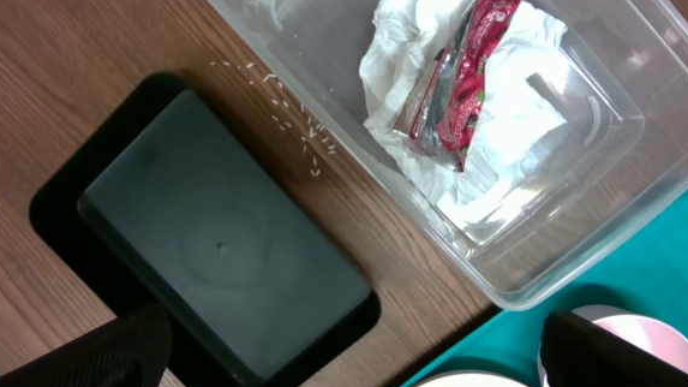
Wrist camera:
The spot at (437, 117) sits 268 mm from the camera.
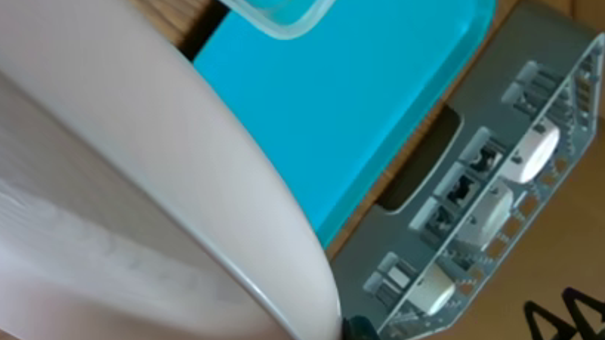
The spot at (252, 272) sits 62 mm from the camera.
